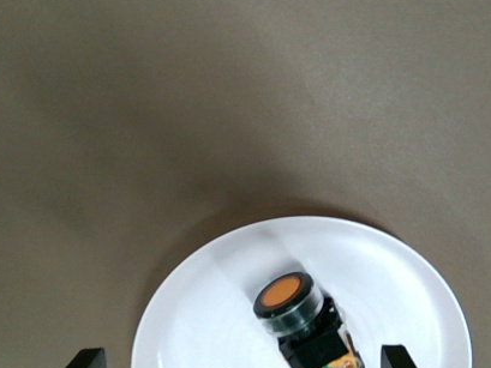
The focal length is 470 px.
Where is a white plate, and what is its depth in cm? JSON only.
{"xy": [208, 366], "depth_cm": 26.4}
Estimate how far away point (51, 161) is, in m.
0.240
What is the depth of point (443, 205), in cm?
25.1
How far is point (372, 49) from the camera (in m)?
0.232
